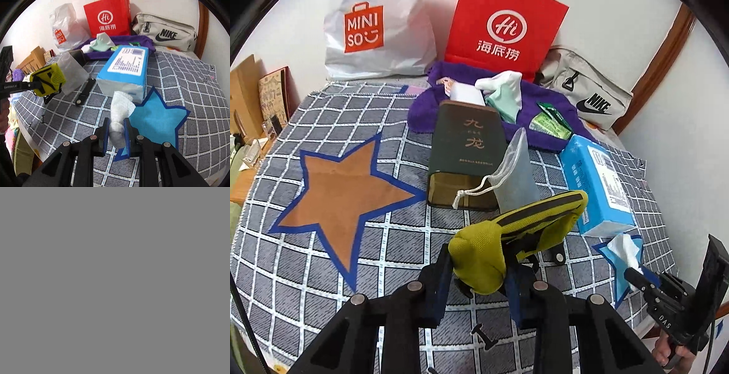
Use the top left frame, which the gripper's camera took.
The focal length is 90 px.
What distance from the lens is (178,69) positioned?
228mm

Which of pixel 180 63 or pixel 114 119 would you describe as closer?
pixel 114 119

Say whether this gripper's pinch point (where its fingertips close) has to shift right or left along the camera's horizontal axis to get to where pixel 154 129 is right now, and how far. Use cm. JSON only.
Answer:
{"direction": "right", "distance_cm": 6.4}

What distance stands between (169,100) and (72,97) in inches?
9.22

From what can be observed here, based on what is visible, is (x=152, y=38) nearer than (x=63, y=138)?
No

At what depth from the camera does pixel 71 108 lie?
0.624 feet

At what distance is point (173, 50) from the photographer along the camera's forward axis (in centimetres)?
32.2

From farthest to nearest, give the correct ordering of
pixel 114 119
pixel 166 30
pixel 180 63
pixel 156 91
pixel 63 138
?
pixel 166 30 → pixel 180 63 → pixel 156 91 → pixel 63 138 → pixel 114 119

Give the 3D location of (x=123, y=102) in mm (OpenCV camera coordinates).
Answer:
(9, 6, 130)

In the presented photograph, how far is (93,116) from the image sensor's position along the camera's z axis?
0.171 meters

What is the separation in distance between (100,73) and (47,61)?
3.205 feet

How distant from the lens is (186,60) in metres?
0.268

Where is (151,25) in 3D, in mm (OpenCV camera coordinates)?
(167, -354, 298)

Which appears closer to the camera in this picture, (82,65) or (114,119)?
(114,119)

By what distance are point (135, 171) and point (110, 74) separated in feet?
0.557

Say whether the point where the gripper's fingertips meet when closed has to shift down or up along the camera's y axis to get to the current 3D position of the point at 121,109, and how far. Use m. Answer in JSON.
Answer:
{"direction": "up", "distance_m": 0.021}

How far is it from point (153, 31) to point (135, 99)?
0.382 meters

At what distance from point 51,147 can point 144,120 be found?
0.674 ft

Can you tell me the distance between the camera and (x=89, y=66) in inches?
11.36

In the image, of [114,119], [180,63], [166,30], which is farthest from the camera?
[166,30]

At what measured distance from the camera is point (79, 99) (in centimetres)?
20.2

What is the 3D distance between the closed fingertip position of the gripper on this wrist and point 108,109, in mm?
52

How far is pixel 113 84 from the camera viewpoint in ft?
0.515

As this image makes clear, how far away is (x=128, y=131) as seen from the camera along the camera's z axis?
0.084 meters

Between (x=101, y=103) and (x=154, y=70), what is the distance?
178 millimetres

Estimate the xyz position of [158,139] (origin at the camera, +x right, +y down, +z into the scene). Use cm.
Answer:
(6.9, 7.0, 12.5)

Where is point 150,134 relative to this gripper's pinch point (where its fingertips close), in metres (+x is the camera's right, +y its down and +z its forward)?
(0.055, 0.026, 0.005)
